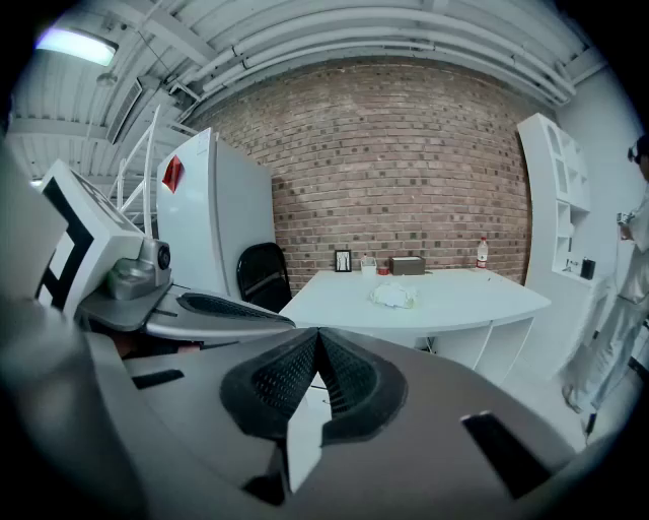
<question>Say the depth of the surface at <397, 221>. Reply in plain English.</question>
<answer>In camera coordinates, the surface at <397, 221> has a depth of 36.2 inches.</answer>
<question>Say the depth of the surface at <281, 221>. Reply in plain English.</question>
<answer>In camera coordinates, the surface at <281, 221> has a depth of 43.3 inches.</answer>
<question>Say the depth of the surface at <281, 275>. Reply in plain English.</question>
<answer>In camera coordinates, the surface at <281, 275> has a depth of 40.4 inches.</answer>
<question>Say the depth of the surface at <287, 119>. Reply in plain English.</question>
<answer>In camera coordinates, the surface at <287, 119> has a depth of 36.6 inches.</answer>
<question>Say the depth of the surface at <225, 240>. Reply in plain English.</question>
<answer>In camera coordinates, the surface at <225, 240> has a depth of 23.8 inches.</answer>
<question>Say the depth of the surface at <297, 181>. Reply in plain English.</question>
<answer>In camera coordinates, the surface at <297, 181> has a depth of 39.9 inches.</answer>
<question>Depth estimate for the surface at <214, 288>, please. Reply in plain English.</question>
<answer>The surface at <214, 288> is at a depth of 22.7 inches.</answer>
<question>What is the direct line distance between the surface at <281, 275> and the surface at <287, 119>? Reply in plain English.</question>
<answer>distance from the surface at <281, 275> to the surface at <287, 119> is roughly 46.7 inches</answer>
